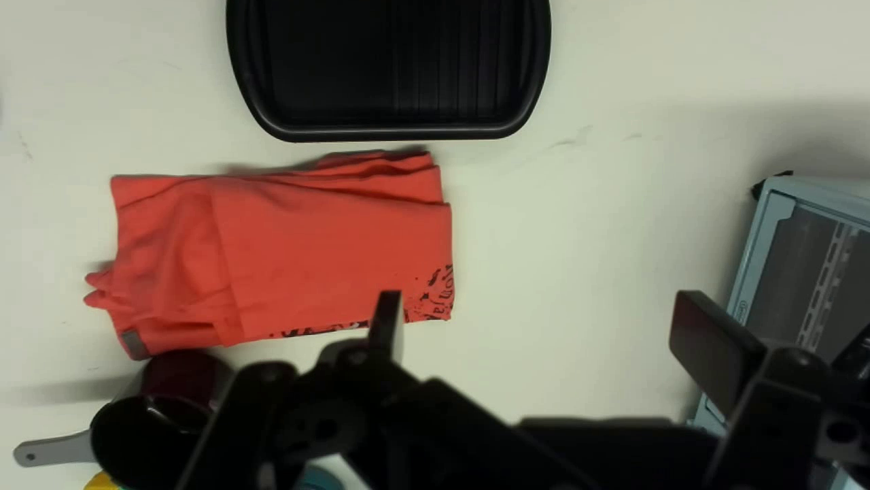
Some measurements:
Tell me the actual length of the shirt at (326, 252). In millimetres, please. Probably 331 millimetres.
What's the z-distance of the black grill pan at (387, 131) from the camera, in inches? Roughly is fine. Maybe 17 inches.
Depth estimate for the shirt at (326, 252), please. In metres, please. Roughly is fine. Maybe 0.46 metres.
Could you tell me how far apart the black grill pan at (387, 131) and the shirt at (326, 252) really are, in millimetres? That's roughly 125 millimetres.
